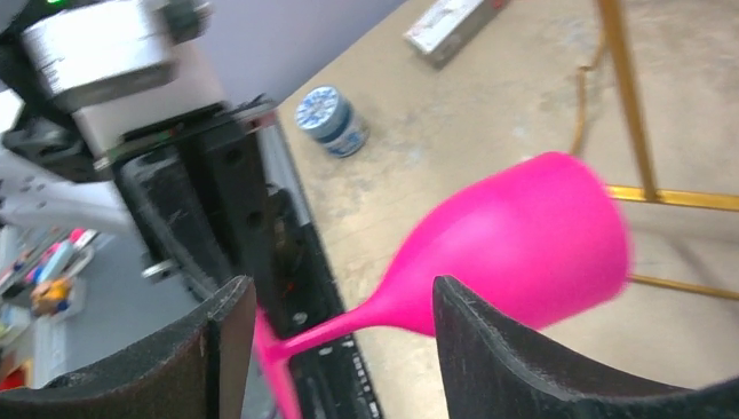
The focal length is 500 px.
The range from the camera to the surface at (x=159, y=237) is 223 millimetres.
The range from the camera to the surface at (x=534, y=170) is 240 millimetres.
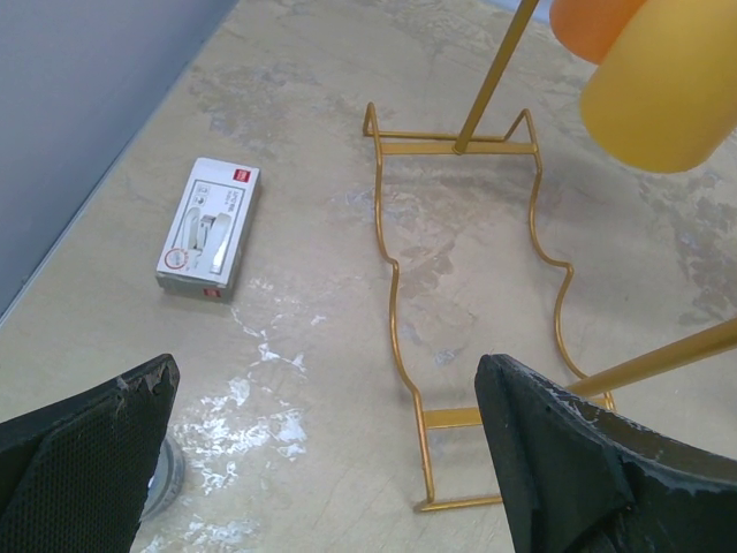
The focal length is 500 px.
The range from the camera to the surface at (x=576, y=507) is 93 millimetres.
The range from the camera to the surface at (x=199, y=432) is 354 millimetres.
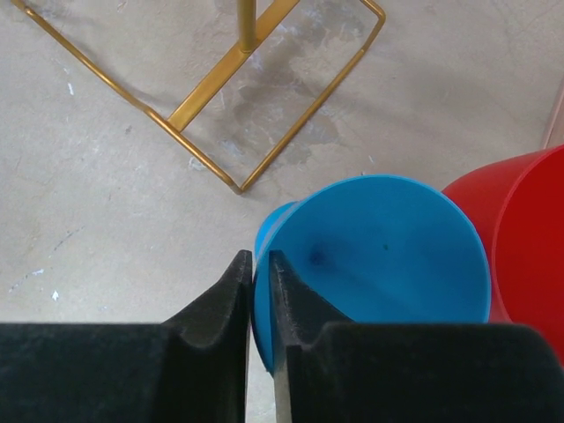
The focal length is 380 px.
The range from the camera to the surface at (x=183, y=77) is 288 millimetres.
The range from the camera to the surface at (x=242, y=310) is 106 millimetres.
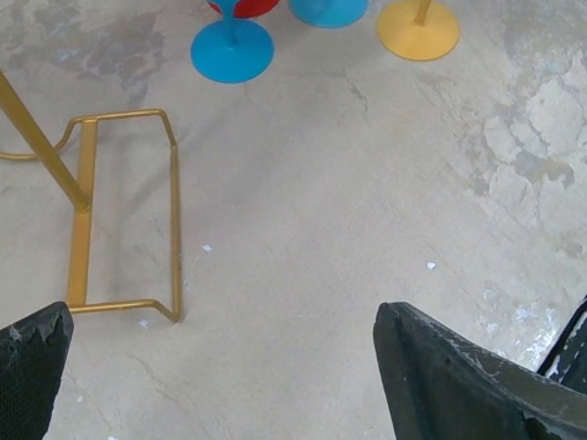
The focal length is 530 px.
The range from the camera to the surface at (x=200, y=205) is 409 millimetres.
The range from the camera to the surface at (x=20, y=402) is 113 millimetres.
